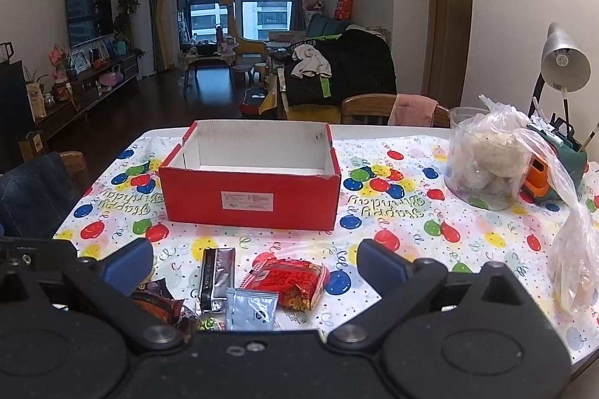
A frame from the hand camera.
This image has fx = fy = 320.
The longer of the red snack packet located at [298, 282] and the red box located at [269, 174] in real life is the red box.
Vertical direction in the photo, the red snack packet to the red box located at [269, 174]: up.
